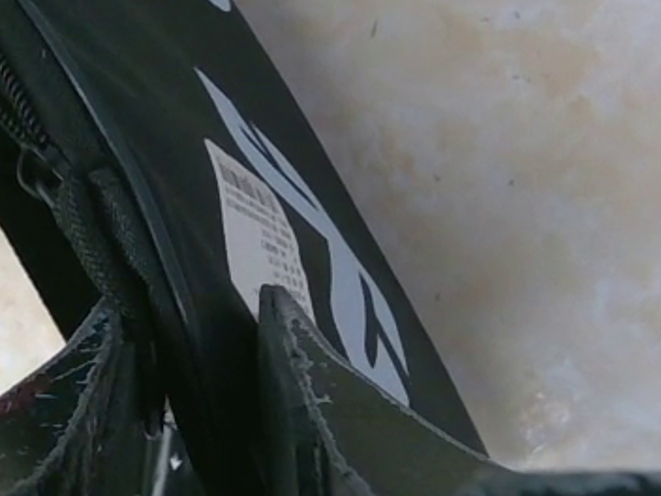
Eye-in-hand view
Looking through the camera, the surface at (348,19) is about 33.9 cm away.
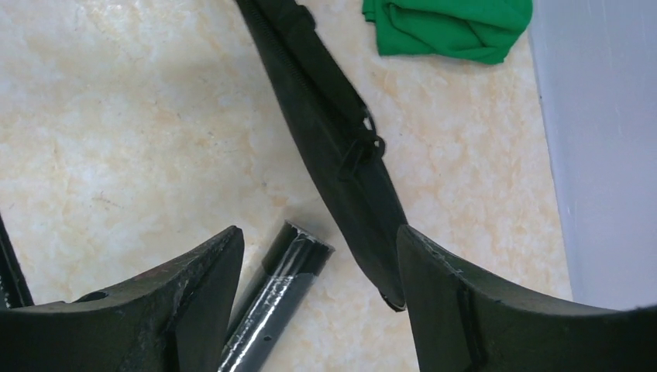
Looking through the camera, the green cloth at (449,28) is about 43.0 cm away.
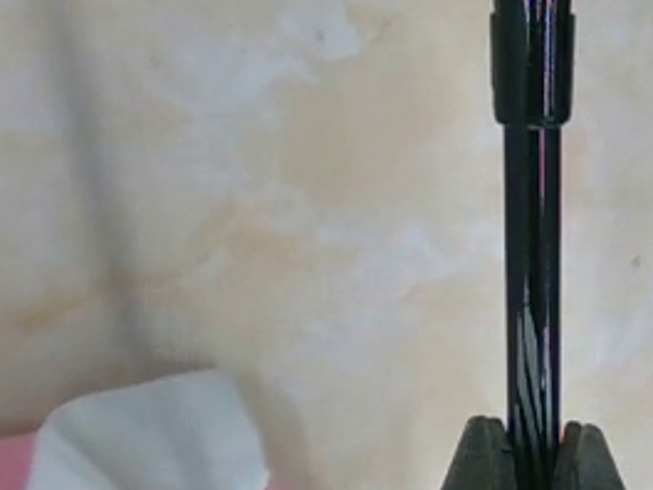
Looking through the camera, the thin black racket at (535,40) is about 11.6 cm away.
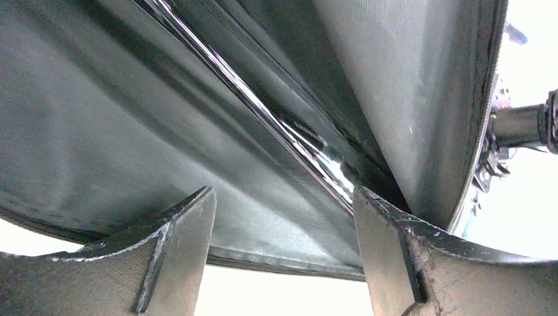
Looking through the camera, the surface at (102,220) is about 14.2 cm away.
